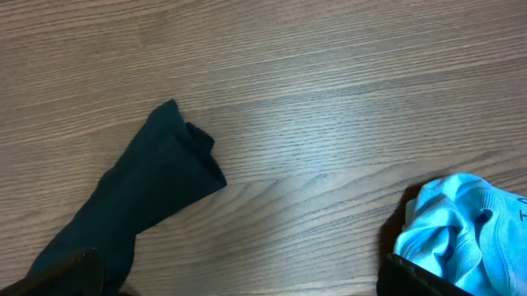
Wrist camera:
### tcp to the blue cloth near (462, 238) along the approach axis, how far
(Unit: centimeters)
14.3 cm

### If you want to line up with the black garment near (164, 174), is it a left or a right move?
left

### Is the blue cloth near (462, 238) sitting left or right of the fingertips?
right

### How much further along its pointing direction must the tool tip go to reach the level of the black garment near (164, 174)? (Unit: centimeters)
17.8 cm

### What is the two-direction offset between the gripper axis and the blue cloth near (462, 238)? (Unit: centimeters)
right: 21.0 cm; down: 11.4 cm

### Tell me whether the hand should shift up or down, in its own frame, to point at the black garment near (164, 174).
down

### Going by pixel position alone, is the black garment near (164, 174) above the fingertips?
yes

